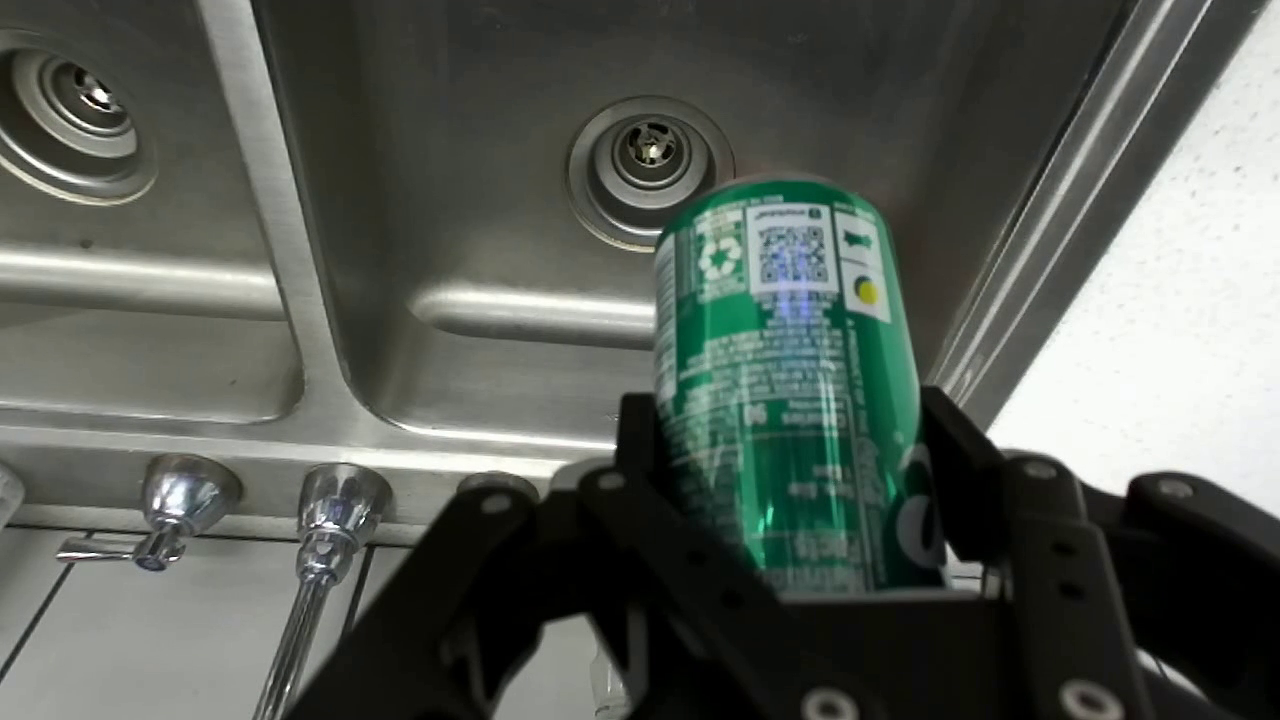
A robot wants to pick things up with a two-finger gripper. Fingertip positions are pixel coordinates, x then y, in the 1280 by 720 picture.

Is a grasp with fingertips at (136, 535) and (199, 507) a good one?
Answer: No

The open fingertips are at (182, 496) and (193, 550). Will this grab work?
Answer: Yes

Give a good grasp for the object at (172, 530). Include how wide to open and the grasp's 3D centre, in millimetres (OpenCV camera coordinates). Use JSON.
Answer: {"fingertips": [[69, 512], [206, 540]], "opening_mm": 80, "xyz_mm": [-330, 114, 476]}

